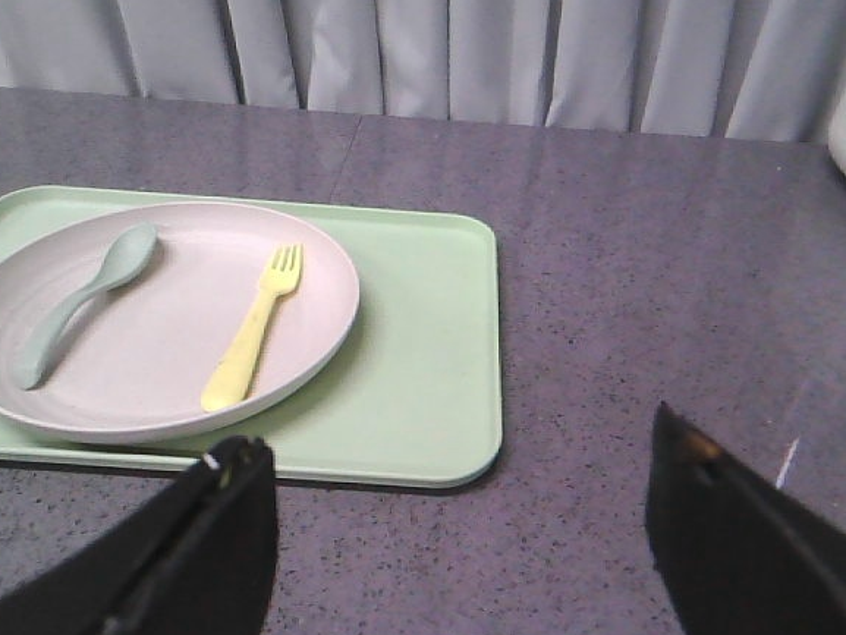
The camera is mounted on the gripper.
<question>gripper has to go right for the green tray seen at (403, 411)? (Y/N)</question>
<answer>N</answer>
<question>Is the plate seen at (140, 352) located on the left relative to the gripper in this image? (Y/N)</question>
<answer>Y</answer>
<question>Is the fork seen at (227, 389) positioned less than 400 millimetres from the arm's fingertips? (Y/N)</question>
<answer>Y</answer>
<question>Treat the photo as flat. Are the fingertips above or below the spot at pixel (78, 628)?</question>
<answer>above</answer>
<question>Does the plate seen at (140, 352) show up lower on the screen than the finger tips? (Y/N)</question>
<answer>N</answer>
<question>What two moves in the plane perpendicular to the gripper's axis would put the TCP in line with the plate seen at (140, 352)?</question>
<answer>left by 18.3 centimetres, down by 11.6 centimetres</answer>
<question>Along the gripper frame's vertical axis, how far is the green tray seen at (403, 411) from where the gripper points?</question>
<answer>down by 13.6 centimetres</answer>
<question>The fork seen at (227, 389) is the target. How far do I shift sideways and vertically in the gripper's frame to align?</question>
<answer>left by 12.3 centimetres, down by 12.3 centimetres</answer>
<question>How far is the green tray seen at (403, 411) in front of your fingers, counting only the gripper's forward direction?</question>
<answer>25.3 centimetres</answer>
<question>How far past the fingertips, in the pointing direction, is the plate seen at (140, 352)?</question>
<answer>28.6 centimetres</answer>
